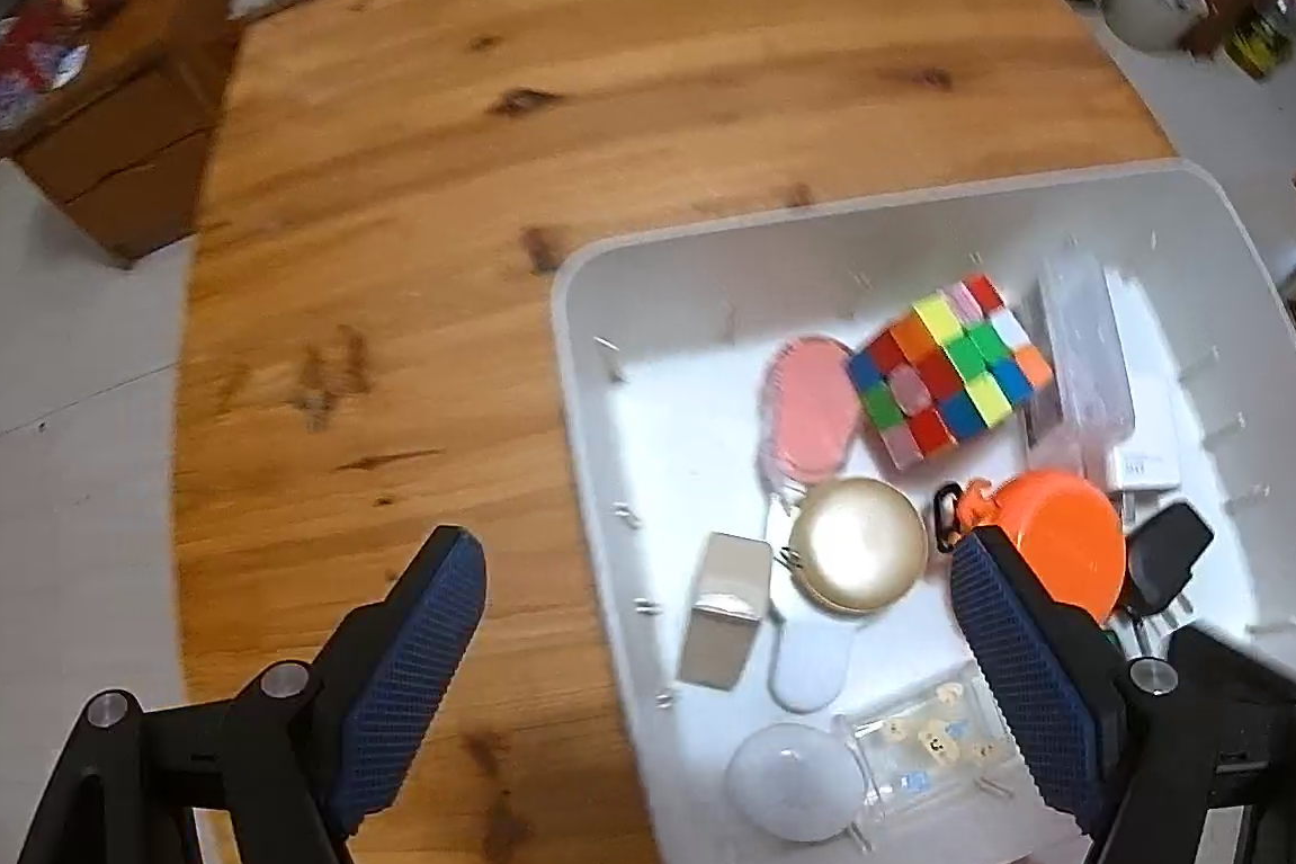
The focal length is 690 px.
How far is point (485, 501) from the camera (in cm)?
28.5
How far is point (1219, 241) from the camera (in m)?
0.27
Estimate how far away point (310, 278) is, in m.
0.33
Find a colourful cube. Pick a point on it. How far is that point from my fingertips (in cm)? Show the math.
Where the fingertips would meet: at (711, 532), depth: about 13.1 cm
Colourful cube: at (949, 373), depth: about 24.2 cm
Ahead = object depth - fingertip depth = 24.2 - 13.1 = 11.1 cm
Right of the fingertips: about 8.6 cm
Down from the fingertips: about -2.7 cm
Total distance = sqrt(ahead^2 + right^2 + down^2) = sqrt(11.1^2 + 8.6^2 + (-2.7)^2) = 14.3 cm
